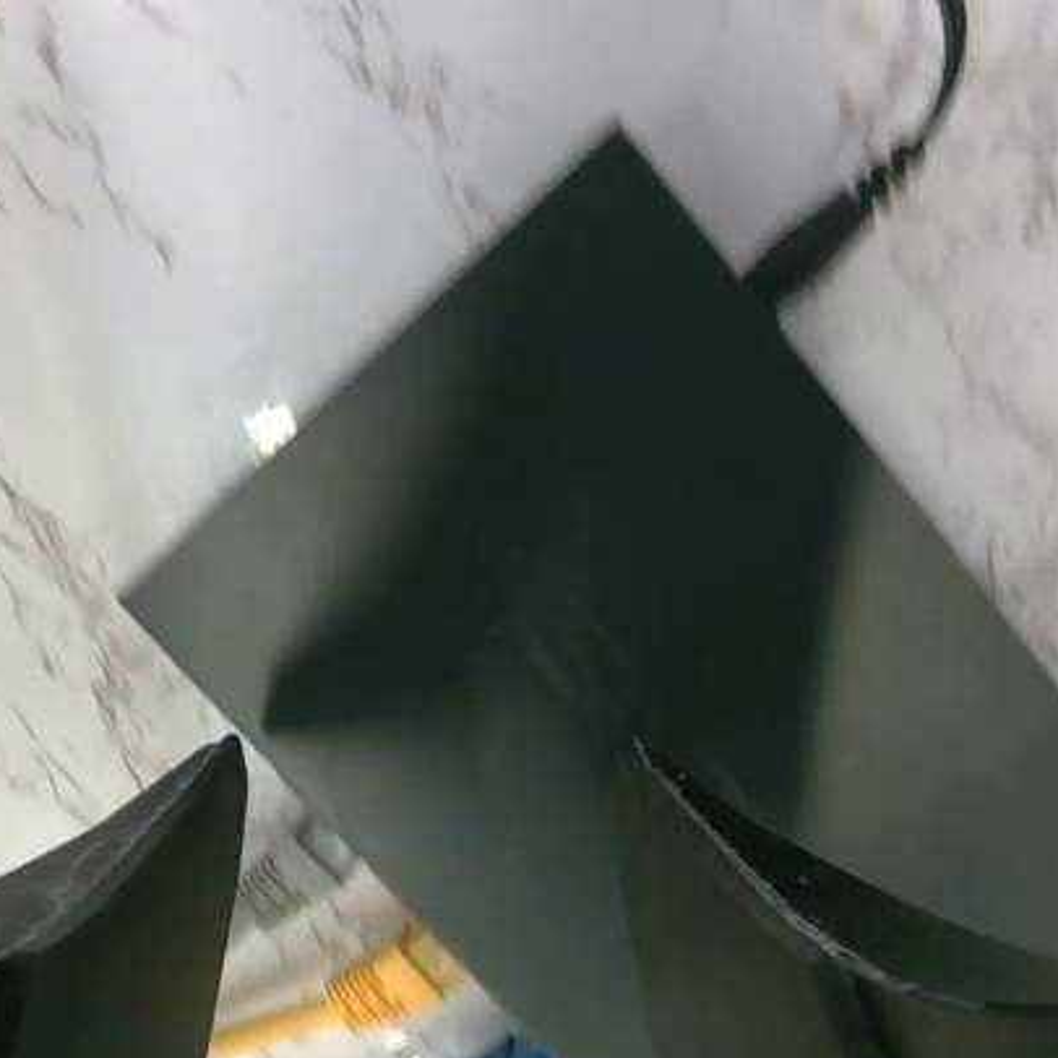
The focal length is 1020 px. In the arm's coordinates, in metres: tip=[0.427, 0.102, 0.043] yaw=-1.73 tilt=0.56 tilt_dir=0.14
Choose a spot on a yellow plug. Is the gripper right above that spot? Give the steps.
Yellow plug: pixel (400, 978)
Going straight down, the gripper lands at: (435, 745)
Gap right in the picture ≈ -0.008 m
Gap up in the picture ≈ -0.052 m
Picture right, in the arm's axes = (cos(yaw), sin(yaw)) = (cos(-1.73), sin(-1.73)) = (-0.159, -0.987)
Picture up, in the arm's axes = (-sin(yaw), cos(yaw)) = (0.987, -0.159)
Move = gap right × picture right + gap up × picture up = -0.008 × (-0.159, -0.987) + (-0.052) × (0.987, -0.159) = (-0.050, 0.016) m
New position = tip + move = (0.427, 0.102) + (-0.050, 0.016) = (0.377, 0.118) m
Distance to move = √((-0.050)² + 0.016²) = 0.052 m
Lined up (within 0.02 m)? 0.052 ≥ 0.02, so no
